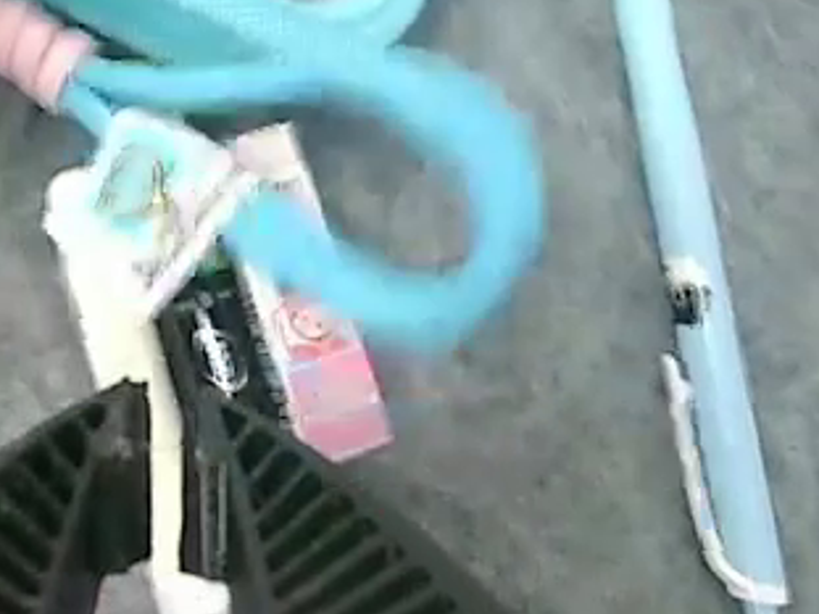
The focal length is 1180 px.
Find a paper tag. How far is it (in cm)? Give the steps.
Position in the image: (159, 193)
Endpoints: (100, 255), (201, 136)
Apparent size = sqrt((201 - 100)**2 + (255 - 136)**2) = 156 px
Physical size ~ 2.8 cm
Distance = focal length * physical size / apparent size = 1180 * 2.8 / 156 = 21.2 cm
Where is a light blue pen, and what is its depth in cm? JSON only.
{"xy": [714, 425], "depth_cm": 23.2}
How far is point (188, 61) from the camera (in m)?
0.215
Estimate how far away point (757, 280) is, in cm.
24.4
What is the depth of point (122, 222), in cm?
20.9
